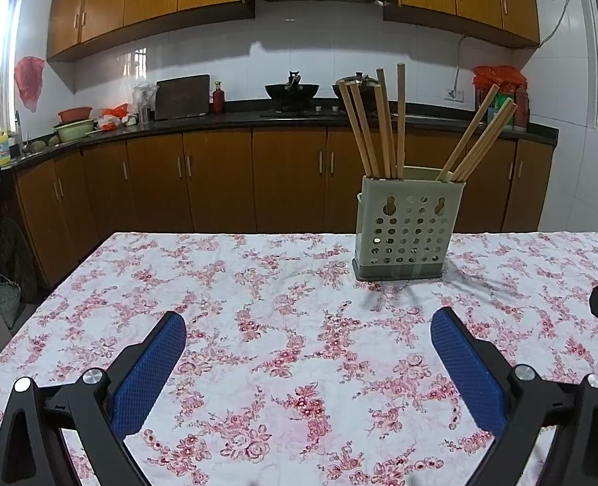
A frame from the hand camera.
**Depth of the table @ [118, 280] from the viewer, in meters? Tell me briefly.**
Looks like 0.386 m.

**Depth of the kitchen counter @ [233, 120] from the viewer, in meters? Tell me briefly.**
Looks like 1.475 m.

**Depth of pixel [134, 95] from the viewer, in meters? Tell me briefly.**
Looks like 1.712 m.

